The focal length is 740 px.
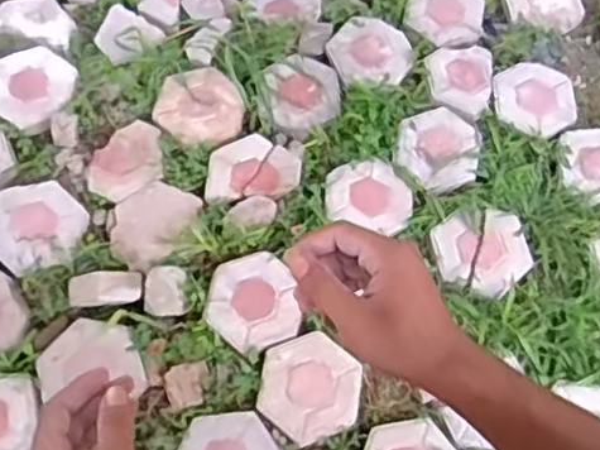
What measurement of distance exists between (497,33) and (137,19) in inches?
35.10

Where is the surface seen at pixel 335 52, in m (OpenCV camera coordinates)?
(0.086, -0.417, 1.768)

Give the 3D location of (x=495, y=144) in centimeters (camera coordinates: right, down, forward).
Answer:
(45.7, -18.7, 170.2)

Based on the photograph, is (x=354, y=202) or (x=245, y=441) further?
(x=354, y=202)

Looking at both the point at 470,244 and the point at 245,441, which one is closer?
the point at 245,441

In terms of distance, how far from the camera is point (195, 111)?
1.720 metres

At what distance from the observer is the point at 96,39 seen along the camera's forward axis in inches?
69.91

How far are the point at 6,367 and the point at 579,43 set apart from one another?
1514mm

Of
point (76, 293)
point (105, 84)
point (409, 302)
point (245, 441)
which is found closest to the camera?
point (409, 302)

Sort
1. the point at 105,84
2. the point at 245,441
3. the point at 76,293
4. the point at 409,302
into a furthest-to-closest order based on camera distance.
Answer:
the point at 105,84 > the point at 76,293 > the point at 245,441 > the point at 409,302

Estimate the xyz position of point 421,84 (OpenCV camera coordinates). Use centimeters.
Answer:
(29.4, -34.2, 176.8)

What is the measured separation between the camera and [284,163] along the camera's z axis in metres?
1.684

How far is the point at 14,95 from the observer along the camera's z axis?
1.741 m

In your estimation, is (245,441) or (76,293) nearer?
(245,441)

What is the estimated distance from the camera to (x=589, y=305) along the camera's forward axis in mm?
1567

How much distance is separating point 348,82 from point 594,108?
23.96 inches

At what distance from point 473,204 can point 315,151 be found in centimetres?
38.4

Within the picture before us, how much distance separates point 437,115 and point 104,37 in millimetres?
820

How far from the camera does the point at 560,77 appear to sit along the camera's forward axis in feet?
5.727

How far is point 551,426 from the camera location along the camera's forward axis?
17.62 inches

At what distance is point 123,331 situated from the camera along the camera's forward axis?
1.560 meters

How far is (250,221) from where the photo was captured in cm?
163.0

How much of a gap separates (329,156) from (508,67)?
502mm
